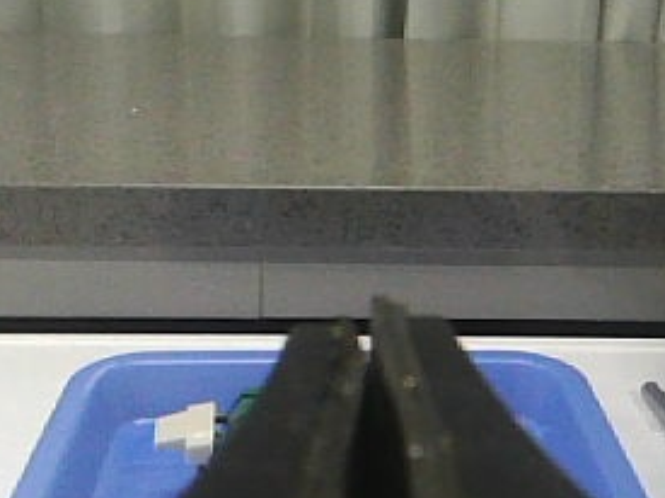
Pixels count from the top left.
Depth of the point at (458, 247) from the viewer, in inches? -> 29.0 in from the camera.
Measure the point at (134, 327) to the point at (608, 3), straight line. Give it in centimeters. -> It comes to 72.5 cm.
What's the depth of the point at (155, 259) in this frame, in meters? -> Depth: 0.739 m.
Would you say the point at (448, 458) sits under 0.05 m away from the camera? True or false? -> false
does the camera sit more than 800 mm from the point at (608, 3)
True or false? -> true
